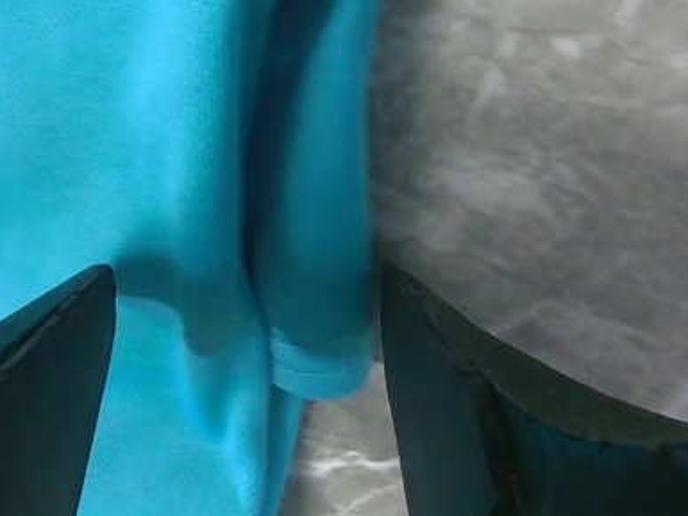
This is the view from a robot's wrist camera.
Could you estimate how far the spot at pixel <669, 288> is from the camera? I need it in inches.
Somewhere near 5.1 inches.
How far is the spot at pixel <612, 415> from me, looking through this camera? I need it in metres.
0.077 metres, roughly.
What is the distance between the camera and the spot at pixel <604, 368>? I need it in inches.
Roughly 5.6 inches.
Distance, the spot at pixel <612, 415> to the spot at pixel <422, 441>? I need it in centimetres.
Approximately 3.6 centimetres.
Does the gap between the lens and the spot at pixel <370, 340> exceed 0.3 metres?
no
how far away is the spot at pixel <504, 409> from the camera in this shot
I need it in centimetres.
I'd estimate 7.9 centimetres.
